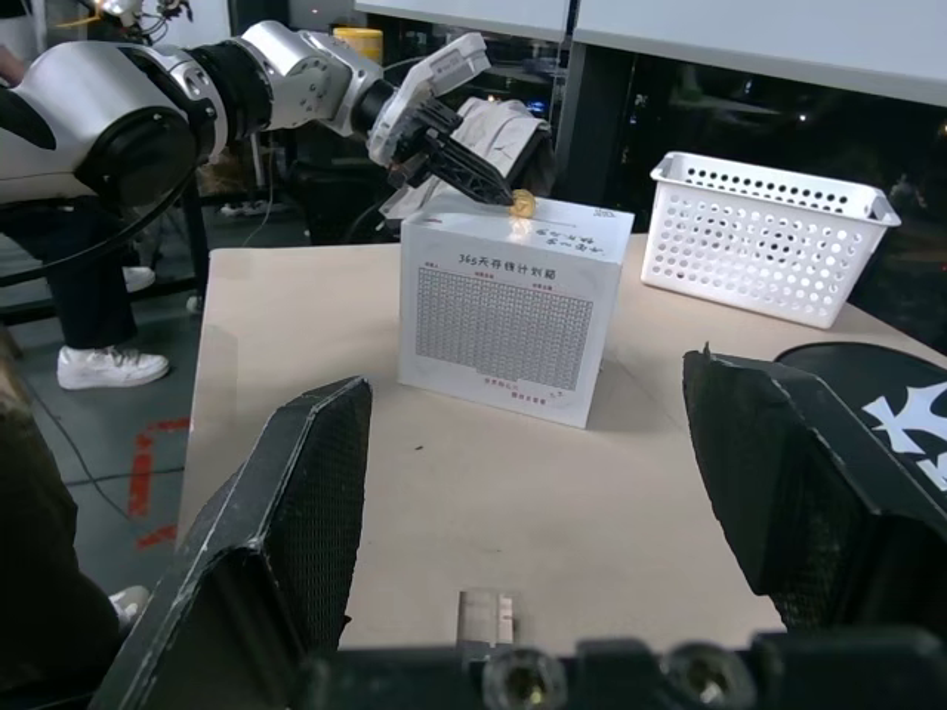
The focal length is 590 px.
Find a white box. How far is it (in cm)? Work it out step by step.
Position in the image: (508, 296)
Edge pixels: (402, 274), (608, 321)
Size in pixels = sqrt((608 - 402)^2 + (321 - 274)^2) = 211 px
Actual size: about 16.0 cm
Depth = focal length * actual size / size in pixels = 590 * 16.0 / 211 = 44.7 cm
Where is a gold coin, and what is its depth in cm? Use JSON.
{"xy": [524, 203], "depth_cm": 46.0}
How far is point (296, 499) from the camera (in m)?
0.07
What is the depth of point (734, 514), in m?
0.08
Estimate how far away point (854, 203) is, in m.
0.65
